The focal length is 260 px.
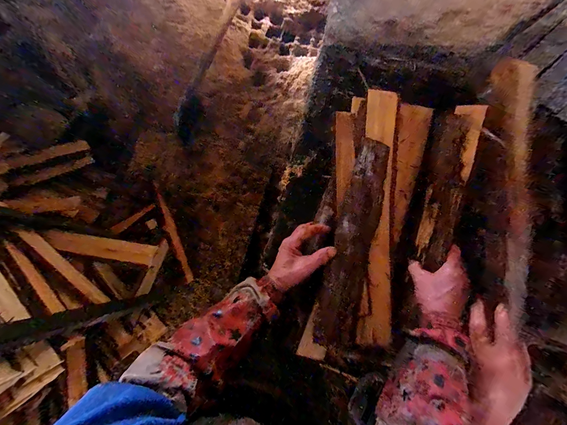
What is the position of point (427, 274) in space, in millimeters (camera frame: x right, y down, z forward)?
(240, 103, 435)

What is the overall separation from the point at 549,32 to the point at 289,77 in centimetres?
118.1

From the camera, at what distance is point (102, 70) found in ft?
4.11

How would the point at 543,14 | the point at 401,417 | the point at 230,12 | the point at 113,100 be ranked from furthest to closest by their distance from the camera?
the point at 113,100 → the point at 230,12 → the point at 543,14 → the point at 401,417

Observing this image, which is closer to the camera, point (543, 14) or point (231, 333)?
point (231, 333)

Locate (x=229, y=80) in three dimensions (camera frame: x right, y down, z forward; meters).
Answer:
(-0.310, -0.755, 1.490)

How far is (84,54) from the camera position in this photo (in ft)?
3.75

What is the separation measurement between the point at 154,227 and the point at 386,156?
4.400 feet

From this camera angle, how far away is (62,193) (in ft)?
3.68

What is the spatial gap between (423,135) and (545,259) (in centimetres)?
34.1

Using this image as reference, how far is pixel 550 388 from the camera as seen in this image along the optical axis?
39.12 inches

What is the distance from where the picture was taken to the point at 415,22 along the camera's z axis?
1.686ft

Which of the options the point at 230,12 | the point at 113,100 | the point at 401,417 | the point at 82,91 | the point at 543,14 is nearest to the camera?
the point at 401,417

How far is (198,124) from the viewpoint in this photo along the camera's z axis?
149.7 cm

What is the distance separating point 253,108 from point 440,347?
1.41 meters

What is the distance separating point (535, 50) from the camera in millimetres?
490

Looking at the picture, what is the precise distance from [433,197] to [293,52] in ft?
4.86

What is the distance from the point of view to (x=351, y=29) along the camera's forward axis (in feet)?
1.83

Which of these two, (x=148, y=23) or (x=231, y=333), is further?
(x=148, y=23)

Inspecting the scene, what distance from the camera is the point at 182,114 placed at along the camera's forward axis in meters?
1.48

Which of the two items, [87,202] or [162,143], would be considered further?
[162,143]

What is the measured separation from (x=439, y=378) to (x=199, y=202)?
130.9cm

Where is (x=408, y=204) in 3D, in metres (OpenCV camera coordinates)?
(0.245, -0.016, 0.511)
